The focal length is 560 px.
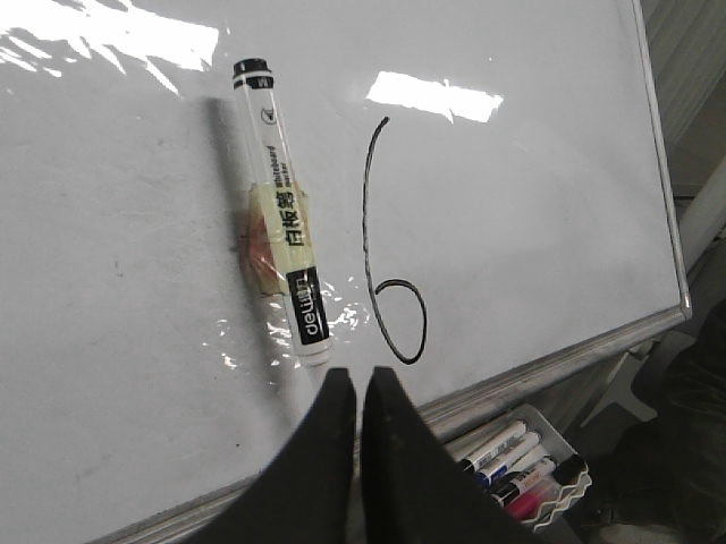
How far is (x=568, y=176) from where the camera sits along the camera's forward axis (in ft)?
1.46

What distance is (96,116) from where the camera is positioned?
19.3cm

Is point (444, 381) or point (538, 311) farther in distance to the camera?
point (538, 311)

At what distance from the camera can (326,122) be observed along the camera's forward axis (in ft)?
0.87

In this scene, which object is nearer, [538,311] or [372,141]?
[372,141]

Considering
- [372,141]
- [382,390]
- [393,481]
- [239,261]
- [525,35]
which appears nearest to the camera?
[393,481]

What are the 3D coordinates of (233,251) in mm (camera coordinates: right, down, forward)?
(-52, 1, 223)

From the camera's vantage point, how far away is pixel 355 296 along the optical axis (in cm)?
26.6

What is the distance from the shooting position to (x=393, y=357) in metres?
0.28

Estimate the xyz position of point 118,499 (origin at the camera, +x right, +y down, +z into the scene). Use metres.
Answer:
(-0.079, 0.081, 0.182)

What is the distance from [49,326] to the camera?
0.17 m

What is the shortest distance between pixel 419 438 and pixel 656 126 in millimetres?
630

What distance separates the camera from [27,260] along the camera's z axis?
17.4cm

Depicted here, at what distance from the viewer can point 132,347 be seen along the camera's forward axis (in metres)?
0.19

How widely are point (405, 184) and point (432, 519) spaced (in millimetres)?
246

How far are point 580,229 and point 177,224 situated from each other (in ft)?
1.12

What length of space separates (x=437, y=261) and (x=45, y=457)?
207mm

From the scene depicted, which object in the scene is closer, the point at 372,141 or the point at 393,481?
the point at 393,481

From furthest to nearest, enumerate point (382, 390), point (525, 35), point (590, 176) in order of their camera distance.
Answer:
1. point (590, 176)
2. point (525, 35)
3. point (382, 390)

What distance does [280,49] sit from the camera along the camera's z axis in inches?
9.91

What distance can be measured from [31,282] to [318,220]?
0.12 metres

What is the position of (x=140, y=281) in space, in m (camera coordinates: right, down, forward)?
(-0.078, 0.011, 0.195)

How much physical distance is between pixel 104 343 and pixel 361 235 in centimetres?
12.8
